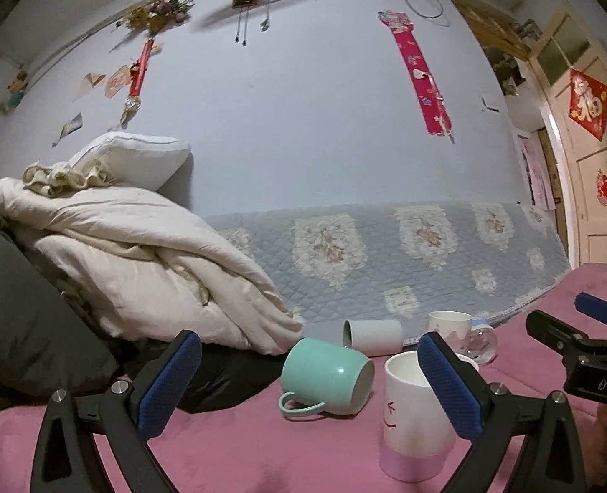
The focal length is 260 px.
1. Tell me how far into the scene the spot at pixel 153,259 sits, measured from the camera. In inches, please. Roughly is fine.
Roughly 13 inches from the viewpoint.
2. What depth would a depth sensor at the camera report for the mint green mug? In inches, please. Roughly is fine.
About 10 inches.
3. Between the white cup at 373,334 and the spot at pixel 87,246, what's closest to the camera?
That's the spot at pixel 87,246.
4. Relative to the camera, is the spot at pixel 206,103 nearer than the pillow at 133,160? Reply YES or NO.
NO
